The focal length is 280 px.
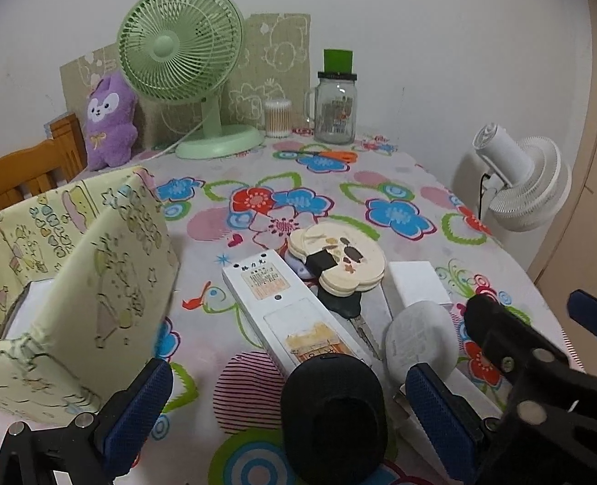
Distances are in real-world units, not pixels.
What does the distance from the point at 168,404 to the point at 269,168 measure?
342 millimetres

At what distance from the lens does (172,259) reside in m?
0.216

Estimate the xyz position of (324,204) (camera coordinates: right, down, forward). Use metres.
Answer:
(0.029, -0.043, 0.318)

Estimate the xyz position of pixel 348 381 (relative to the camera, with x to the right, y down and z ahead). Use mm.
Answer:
(24, 64, 119)

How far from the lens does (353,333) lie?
181mm

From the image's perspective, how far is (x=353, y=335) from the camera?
17.9 centimetres

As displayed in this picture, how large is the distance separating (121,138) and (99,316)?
52.6cm

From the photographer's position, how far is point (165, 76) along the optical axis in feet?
1.108

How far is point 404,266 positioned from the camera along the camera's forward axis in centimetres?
19.9

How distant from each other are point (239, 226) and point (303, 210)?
70 mm

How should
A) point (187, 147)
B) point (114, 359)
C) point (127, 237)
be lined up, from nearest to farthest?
point (114, 359)
point (127, 237)
point (187, 147)

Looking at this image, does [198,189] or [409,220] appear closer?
[409,220]

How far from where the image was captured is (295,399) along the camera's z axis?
117mm

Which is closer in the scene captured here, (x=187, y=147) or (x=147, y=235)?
(x=147, y=235)

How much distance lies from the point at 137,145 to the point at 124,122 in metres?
0.114

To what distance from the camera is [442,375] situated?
123 mm

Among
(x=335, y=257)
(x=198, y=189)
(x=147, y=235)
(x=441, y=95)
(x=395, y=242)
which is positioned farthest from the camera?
(x=441, y=95)

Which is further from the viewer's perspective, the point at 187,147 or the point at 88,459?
the point at 187,147

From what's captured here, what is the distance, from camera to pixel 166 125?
565 millimetres

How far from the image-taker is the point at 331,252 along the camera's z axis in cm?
21.7

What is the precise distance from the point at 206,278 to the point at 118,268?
0.102m

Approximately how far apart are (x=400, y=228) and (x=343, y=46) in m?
0.487

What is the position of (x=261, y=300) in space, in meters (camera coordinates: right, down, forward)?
(-0.024, 0.037, 0.177)
